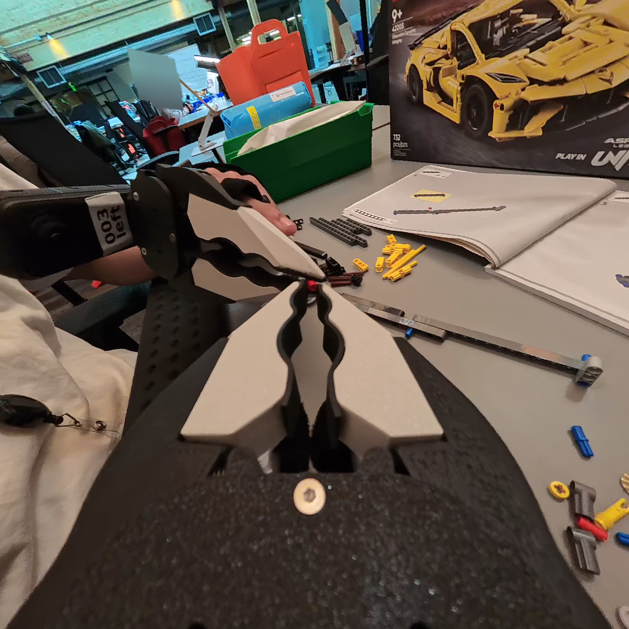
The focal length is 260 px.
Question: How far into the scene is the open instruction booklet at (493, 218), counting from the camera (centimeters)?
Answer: 29.7 centimeters

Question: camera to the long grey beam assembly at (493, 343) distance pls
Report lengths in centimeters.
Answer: 20.2 centimeters

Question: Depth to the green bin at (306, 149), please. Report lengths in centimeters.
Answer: 48.4 centimeters

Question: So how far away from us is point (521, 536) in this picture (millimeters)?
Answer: 48 millimeters

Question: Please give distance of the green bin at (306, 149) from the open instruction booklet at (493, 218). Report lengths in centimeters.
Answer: 34.6 centimeters

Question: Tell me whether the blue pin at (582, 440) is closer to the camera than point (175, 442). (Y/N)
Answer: N

